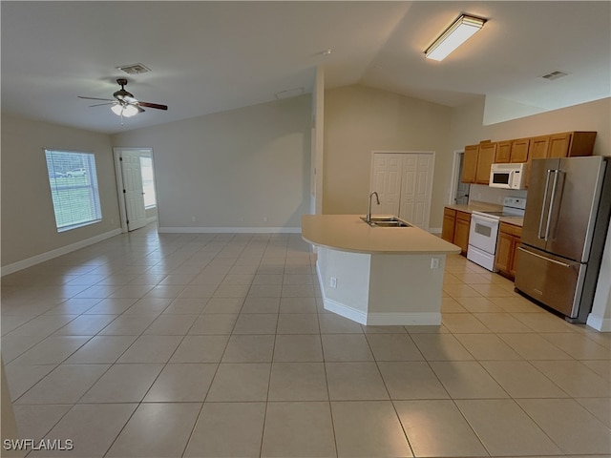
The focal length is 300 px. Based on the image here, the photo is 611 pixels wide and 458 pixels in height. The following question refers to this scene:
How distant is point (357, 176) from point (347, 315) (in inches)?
172

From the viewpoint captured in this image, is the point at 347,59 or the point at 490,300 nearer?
the point at 490,300

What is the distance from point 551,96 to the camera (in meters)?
4.57

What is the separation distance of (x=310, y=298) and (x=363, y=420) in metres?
1.83

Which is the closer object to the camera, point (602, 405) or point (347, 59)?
point (602, 405)

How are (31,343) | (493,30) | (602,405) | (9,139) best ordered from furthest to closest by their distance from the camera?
1. (9,139)
2. (493,30)
3. (31,343)
4. (602,405)

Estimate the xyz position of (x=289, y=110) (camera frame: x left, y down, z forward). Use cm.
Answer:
(36, -271, 675)

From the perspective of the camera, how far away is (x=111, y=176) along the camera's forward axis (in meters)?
6.95

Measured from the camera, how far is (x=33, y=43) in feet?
8.75

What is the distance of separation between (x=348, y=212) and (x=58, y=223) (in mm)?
5826

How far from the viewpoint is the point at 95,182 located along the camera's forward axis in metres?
6.46

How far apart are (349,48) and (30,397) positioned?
502cm

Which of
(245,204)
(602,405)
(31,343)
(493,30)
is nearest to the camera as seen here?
(602,405)

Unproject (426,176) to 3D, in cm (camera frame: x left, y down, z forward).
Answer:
(-283, -122, 693)

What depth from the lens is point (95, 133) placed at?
6.46 m

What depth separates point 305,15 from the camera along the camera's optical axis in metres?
3.05

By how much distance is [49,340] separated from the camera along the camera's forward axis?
9.09 ft

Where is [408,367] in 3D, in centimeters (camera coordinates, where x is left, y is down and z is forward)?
(-83, 112, 239)

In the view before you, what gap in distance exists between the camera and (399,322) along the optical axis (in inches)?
119

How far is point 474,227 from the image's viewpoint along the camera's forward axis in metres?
5.02

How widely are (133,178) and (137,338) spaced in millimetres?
6067

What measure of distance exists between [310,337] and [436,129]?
5856 millimetres
